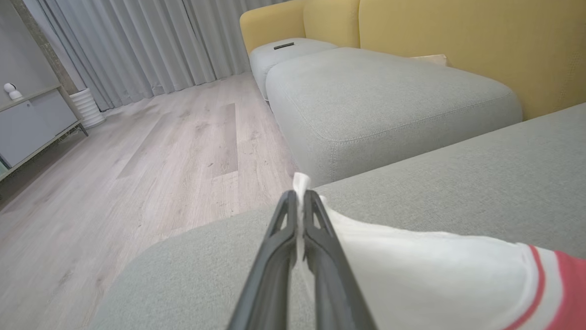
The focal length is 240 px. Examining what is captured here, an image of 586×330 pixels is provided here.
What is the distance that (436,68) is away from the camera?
78.1cm

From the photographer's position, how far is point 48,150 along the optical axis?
2.278 meters

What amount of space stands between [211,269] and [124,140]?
7.181 feet

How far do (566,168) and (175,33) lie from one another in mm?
3743

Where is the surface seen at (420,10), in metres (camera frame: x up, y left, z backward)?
(0.589, -0.487, -0.920)

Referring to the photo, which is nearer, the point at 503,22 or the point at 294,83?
the point at 503,22

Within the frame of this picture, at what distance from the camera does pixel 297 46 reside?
5.680 ft

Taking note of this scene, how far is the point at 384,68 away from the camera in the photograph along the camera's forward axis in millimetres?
839

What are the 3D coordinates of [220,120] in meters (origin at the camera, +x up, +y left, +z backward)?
(0.346, 0.558, -1.916)

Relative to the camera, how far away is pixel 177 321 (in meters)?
0.232

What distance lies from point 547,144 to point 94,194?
5.809 feet

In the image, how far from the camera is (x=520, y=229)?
0.719 ft

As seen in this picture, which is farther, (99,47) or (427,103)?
(99,47)

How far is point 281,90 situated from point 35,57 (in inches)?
114.51

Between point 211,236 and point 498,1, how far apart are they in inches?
35.56

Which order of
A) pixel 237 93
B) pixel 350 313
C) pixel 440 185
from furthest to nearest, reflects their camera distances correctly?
pixel 237 93 → pixel 440 185 → pixel 350 313

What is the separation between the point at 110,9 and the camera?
2.853 meters

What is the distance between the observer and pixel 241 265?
10.66 inches

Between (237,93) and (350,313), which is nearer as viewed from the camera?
(350,313)

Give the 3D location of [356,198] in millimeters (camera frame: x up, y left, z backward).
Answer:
(-45, -85, -326)

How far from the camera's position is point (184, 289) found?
0.262 metres

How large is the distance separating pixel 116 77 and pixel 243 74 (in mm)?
1624

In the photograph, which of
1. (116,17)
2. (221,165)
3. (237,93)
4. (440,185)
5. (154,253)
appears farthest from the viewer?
(116,17)
